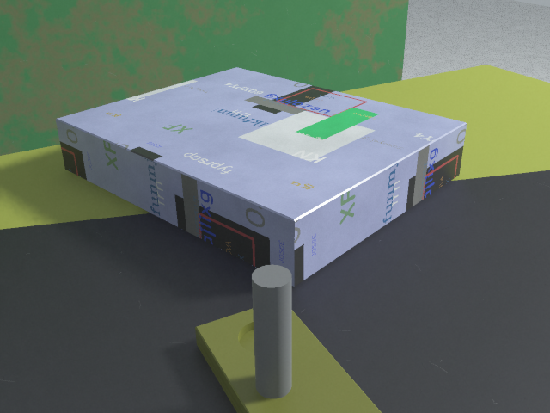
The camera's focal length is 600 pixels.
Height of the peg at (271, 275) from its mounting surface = 5.4 centimetres
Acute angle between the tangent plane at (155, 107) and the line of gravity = 90°
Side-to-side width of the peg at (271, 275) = 1.5 centimetres
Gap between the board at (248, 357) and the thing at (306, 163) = 2.5 centimetres
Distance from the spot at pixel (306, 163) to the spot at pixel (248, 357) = 14.4 centimetres
